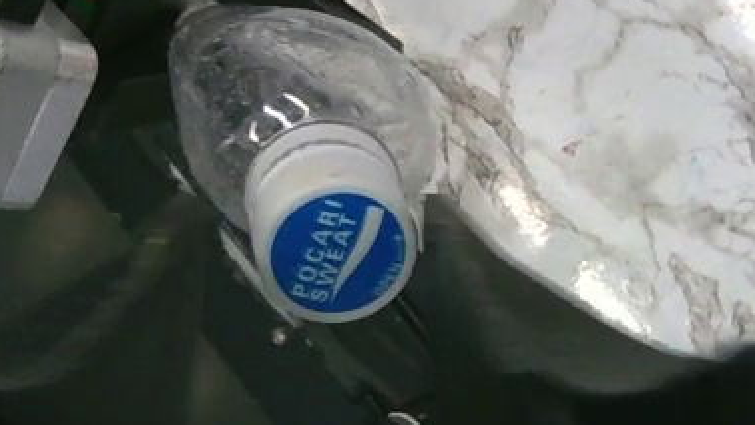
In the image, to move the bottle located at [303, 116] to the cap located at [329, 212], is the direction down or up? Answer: down
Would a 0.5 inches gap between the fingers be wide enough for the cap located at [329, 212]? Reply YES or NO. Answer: NO
